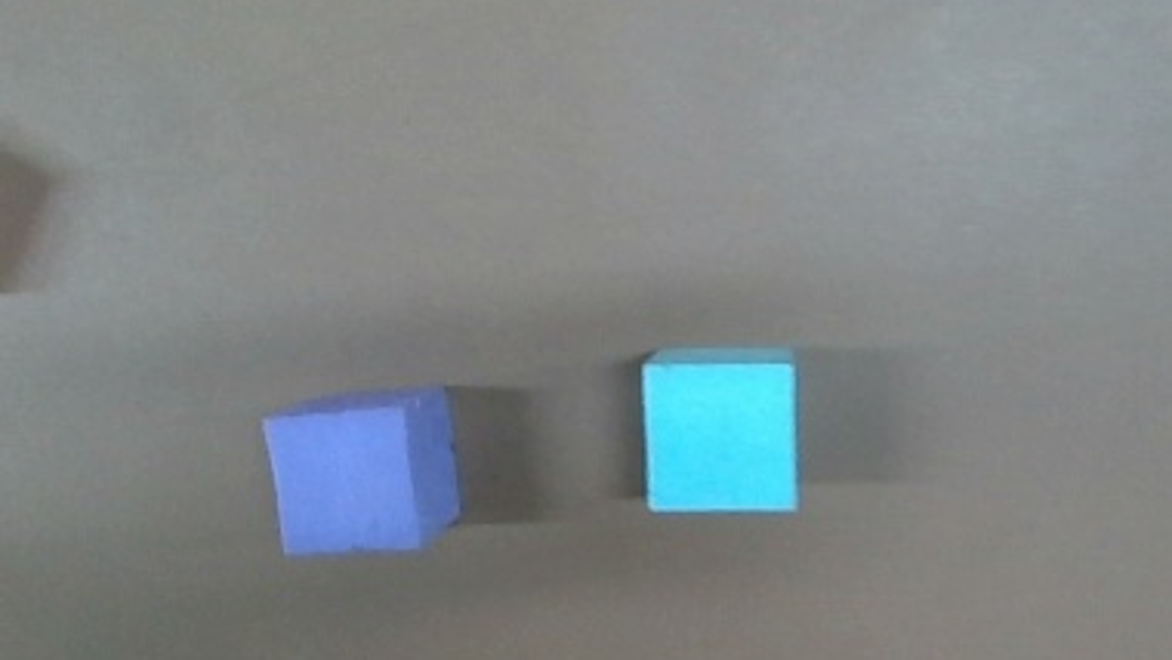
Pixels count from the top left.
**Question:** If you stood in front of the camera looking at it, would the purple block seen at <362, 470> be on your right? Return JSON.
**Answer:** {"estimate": "yes"}

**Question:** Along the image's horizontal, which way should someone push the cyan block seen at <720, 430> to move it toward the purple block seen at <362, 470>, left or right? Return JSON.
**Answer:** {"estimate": "left"}

